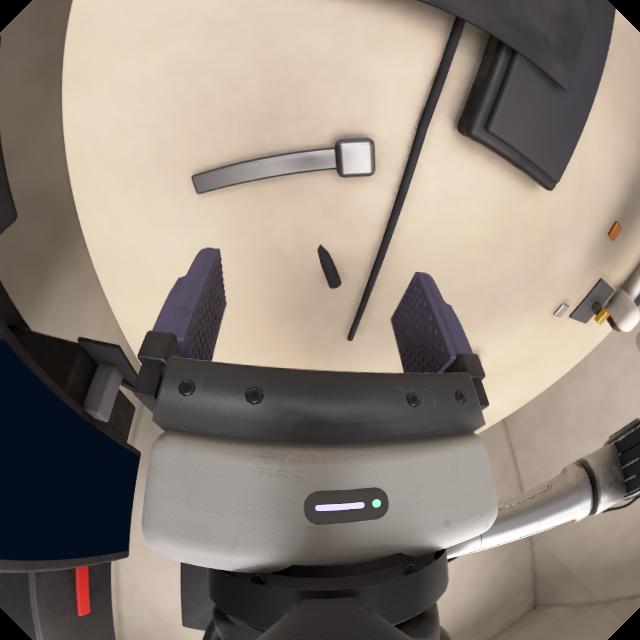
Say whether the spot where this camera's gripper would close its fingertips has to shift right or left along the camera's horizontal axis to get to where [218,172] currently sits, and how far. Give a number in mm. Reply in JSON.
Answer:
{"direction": "left", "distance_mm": 92}

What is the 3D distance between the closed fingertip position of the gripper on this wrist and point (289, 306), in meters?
0.217

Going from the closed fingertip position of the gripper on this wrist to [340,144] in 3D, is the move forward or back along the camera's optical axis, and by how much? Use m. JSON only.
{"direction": "forward", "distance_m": 0.053}

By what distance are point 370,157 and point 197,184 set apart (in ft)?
0.531

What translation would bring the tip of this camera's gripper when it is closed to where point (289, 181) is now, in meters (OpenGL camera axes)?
(-0.027, 0.114, -0.089)

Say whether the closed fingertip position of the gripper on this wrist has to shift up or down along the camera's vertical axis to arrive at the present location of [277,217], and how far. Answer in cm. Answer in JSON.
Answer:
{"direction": "up", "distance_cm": 8.8}

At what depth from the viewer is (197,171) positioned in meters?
0.201

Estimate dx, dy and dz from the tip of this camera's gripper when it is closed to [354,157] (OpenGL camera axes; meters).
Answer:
(0.031, 0.123, -0.061)

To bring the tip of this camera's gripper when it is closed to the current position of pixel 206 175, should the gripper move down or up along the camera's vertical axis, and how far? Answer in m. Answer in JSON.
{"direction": "up", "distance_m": 0.118}

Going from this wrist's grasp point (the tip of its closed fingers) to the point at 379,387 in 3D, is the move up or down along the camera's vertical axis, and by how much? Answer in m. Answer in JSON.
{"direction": "down", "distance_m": 0.035}

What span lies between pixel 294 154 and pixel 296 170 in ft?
0.051

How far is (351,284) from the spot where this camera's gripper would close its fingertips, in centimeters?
19.5

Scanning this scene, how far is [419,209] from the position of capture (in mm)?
242

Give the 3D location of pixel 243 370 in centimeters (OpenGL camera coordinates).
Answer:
(-2.0, -1.3, -6.5)

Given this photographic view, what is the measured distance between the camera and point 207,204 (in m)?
0.229

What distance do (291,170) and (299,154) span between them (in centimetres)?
1.7

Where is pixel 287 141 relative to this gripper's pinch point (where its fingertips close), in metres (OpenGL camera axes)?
(-0.027, 0.140, -0.060)

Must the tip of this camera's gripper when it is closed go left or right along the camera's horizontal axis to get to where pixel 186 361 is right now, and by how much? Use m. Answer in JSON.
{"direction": "left", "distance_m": 0.034}

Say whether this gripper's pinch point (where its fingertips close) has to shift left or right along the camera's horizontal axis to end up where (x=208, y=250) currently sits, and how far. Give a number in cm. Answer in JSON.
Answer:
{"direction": "left", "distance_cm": 4.8}

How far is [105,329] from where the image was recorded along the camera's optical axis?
1.297 meters
